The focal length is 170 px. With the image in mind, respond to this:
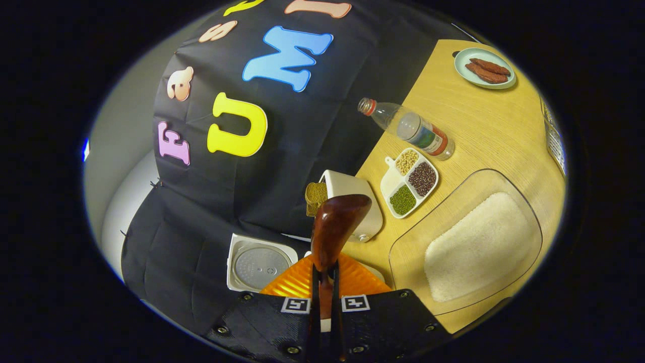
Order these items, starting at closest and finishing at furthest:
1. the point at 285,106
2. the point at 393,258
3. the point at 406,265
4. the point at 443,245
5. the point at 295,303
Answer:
the point at 295,303
the point at 443,245
the point at 406,265
the point at 393,258
the point at 285,106

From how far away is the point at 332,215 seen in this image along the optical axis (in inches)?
3.19

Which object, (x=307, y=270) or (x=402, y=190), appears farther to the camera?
(x=402, y=190)

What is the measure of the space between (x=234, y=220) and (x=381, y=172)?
1.012 m

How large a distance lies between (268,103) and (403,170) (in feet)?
1.898

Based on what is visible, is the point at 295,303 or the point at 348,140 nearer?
the point at 295,303

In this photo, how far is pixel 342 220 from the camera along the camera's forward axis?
0.083 metres

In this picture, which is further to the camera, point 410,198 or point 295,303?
point 410,198

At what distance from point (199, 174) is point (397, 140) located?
3.370 feet

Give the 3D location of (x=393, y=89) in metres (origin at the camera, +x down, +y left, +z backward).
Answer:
(-0.420, -0.274, -0.494)

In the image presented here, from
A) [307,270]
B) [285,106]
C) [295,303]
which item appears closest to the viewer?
[295,303]

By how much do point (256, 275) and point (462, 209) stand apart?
0.590m

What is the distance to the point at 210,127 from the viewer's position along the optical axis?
0.609m

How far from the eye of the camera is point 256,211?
3.205 ft

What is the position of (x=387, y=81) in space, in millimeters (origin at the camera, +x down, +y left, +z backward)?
(-449, -245, -470)

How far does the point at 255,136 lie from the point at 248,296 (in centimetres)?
73.7

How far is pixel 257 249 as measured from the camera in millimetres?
448

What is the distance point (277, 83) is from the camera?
505 mm

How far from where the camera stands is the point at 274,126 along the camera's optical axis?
63.9 centimetres

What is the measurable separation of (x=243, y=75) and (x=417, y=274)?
0.912 meters

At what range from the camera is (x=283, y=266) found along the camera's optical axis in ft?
1.539

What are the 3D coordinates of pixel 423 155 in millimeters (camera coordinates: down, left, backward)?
(-79, -240, -337)

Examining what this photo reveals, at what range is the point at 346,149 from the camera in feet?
2.350
